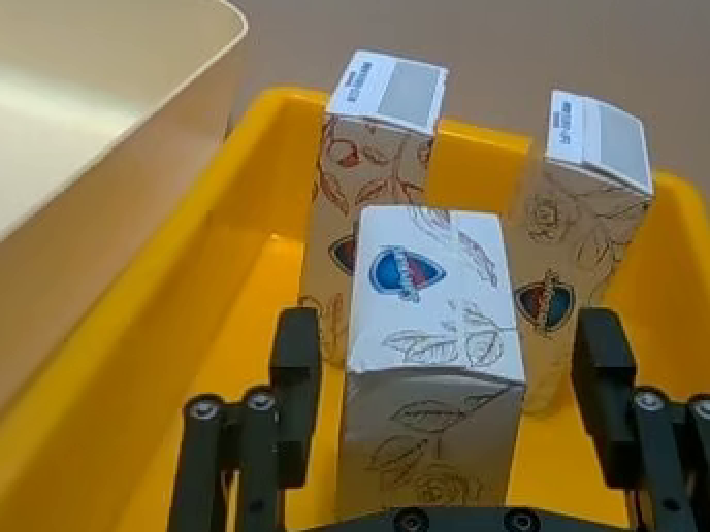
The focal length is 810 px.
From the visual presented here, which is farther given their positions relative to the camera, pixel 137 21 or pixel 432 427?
pixel 137 21

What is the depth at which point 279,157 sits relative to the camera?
1.064ft

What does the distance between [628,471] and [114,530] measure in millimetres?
143

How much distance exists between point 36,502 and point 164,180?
0.508 feet

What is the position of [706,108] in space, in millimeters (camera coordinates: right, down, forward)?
(166, -74, 368)

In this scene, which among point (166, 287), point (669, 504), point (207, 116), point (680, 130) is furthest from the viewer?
point (680, 130)

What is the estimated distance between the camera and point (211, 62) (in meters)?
0.320

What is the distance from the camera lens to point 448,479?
166 millimetres

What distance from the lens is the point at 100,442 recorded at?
0.202m

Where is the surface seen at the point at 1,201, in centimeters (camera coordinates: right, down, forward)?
(-15.2, -2.9, 35.5)

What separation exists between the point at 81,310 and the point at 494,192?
160 mm

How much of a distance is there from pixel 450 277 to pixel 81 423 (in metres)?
0.088

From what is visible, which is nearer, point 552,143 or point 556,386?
point 552,143

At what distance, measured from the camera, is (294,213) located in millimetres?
341

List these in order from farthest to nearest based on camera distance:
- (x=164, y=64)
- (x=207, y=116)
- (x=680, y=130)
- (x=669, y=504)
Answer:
1. (x=164, y=64)
2. (x=680, y=130)
3. (x=207, y=116)
4. (x=669, y=504)

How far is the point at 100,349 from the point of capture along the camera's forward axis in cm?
19.3

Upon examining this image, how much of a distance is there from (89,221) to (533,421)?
0.165 meters

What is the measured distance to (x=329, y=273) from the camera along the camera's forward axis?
0.904 ft

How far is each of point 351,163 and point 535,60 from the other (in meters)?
0.166

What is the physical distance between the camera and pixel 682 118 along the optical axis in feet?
1.227

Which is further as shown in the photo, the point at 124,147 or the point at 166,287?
the point at 124,147

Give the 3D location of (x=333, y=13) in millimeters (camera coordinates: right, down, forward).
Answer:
(-11, -124, 387)

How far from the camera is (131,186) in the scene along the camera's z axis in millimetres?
275
